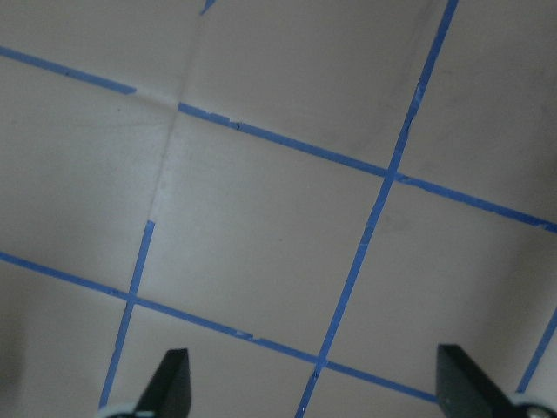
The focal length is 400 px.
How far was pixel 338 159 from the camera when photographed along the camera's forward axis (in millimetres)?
455

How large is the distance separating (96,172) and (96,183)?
12mm

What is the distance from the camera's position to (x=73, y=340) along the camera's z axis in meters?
0.520

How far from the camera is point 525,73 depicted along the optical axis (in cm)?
42.4

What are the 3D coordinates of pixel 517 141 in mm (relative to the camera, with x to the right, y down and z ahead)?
(257, -73, 437)

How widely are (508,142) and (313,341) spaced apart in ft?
1.043

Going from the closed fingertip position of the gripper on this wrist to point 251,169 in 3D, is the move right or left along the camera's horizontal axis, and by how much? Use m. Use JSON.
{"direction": "left", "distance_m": 0.044}

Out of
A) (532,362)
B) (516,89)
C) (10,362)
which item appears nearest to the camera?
(516,89)

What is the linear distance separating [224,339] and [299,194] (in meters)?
0.205

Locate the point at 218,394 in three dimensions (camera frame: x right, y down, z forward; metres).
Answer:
(-0.079, 0.237, 0.518)

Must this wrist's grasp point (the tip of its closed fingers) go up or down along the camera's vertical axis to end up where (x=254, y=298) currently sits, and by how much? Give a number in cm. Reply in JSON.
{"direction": "down", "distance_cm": 5.1}

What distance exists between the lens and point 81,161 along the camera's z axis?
478 mm

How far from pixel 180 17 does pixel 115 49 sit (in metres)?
0.082

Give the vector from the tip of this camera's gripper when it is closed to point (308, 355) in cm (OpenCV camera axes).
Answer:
(2.3, 12.3, 33.9)

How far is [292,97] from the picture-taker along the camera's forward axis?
44.7 cm

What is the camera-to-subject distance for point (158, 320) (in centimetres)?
50.6

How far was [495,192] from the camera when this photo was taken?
17.65 inches

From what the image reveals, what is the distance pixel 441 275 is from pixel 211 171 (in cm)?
29.2

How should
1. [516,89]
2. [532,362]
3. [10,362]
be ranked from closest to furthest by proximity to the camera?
[516,89] → [532,362] → [10,362]

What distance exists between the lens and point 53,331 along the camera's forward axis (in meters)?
0.520

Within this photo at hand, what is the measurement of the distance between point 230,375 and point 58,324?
23.0cm

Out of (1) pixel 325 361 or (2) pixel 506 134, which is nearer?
(2) pixel 506 134

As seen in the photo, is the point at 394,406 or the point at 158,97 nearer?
the point at 158,97

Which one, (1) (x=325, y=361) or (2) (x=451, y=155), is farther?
(1) (x=325, y=361)

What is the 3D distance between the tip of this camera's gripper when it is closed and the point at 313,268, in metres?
0.321

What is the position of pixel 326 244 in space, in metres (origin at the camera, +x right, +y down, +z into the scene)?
(0.054, 0.041, 0.473)

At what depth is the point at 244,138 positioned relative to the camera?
0.459m
